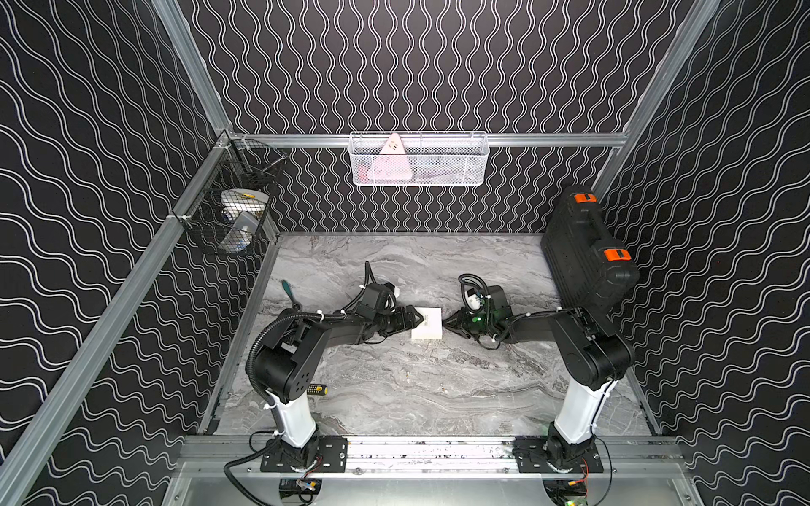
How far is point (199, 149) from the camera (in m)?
0.833
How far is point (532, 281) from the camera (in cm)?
110.2
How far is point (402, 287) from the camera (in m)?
1.070
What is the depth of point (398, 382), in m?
0.877
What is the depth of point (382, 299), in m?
0.793
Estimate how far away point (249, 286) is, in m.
1.098
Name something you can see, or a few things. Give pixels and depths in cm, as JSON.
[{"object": "pink triangular card", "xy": [393, 162], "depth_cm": 87.9}, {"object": "black plastic tool case", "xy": [576, 242], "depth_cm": 92.7}, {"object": "black wire mesh basket", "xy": [230, 211], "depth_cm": 84.0}]
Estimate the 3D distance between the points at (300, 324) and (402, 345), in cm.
45.0
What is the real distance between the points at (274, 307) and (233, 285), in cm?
14.3
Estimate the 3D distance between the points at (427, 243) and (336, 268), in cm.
35.4
